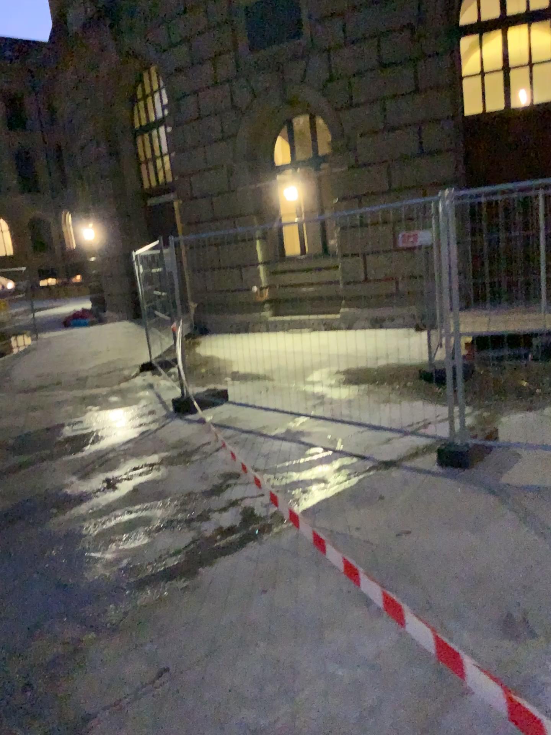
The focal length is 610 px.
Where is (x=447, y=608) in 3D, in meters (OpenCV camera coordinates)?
(0.77, 1.11, 2.72)

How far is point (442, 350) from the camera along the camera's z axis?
14.9 feet

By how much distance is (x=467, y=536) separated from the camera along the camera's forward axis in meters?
3.33

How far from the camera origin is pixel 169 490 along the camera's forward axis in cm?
442

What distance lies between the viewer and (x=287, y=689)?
234 cm

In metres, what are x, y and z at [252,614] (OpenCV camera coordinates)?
(-0.10, 1.18, 2.83)

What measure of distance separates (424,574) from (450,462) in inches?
58.8

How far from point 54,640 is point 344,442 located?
2.79m

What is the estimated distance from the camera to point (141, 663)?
256 cm

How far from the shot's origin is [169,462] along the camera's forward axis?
4.98 metres

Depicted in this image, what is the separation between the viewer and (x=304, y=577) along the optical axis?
3.11m

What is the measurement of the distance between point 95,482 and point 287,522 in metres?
1.74

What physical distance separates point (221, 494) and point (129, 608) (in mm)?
1392

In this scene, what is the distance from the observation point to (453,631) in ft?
8.40

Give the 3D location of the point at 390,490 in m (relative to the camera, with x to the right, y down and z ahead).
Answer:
(0.77, 0.87, 4.05)

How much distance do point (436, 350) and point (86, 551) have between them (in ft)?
9.32

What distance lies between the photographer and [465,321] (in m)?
4.34

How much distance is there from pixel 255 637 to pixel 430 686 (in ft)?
2.54
